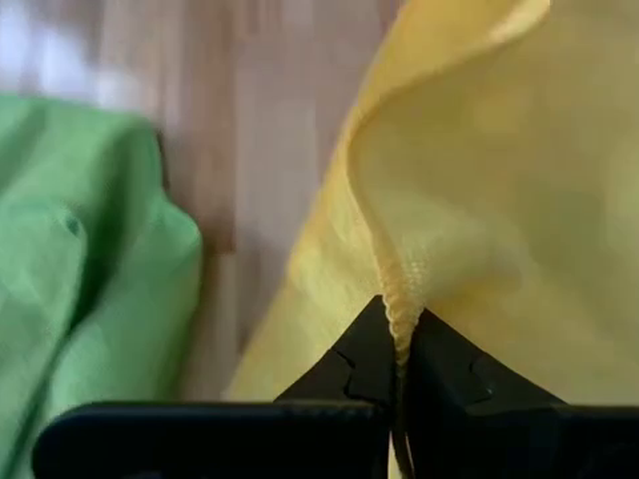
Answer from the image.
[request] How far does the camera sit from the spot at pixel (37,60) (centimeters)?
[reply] Depth: 28cm.
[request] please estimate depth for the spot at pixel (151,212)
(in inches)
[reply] About 8in from the camera.
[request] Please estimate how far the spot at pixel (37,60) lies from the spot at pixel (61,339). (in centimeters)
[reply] 19cm
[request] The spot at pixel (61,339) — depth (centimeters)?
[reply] Around 19cm.
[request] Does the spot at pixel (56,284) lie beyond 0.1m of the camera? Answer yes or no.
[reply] yes
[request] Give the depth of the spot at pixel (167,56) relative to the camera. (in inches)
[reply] It's 10in away.
